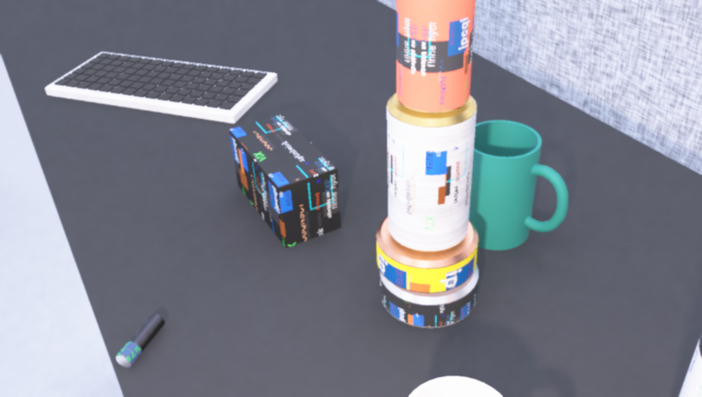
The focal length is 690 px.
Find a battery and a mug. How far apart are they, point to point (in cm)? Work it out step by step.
Battery: at (140, 340), depth ~ 56.9 cm
Mug: at (509, 184), depth ~ 62.1 cm
Gap in the image plane ~ 34.2 cm
Depth gap = 62.1 - 56.9 = 5.2 cm
Straight-line distance = sqrt(gap in the image plane**2 + depth gap**2) = sqrt(34.2**2 + 5.2**2) = 34.6 cm
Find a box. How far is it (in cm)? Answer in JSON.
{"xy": [286, 179], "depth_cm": 64.8}
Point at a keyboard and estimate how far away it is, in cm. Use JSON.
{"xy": [165, 86], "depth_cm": 95.4}
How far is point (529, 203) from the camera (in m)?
0.646
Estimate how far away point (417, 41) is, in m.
0.459
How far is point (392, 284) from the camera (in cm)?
58.0
